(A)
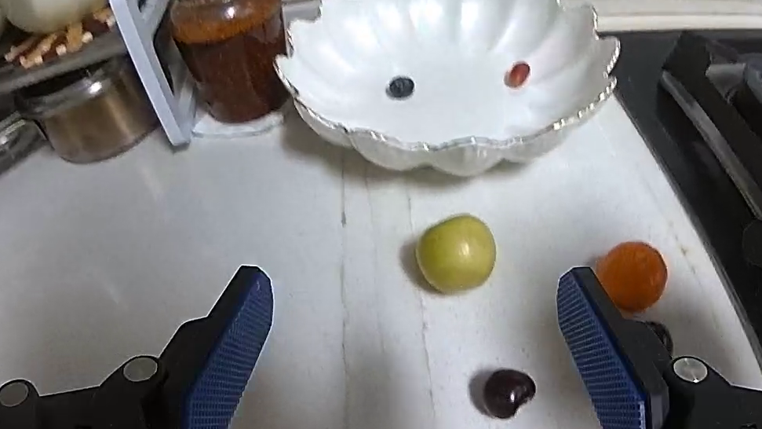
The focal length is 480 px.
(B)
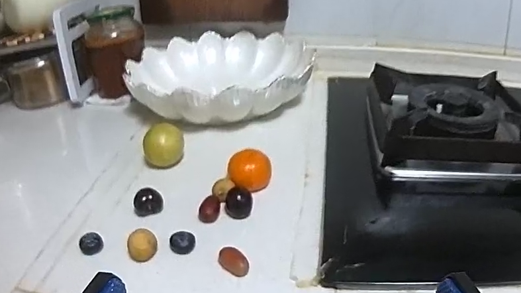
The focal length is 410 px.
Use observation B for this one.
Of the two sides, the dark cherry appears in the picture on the left.
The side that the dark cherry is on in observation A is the right.
